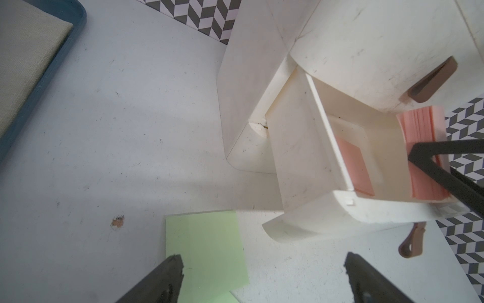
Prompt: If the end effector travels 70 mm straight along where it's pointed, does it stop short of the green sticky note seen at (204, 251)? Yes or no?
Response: No

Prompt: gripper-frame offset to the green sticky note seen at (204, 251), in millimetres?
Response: left 53, then down 73, then forward 57

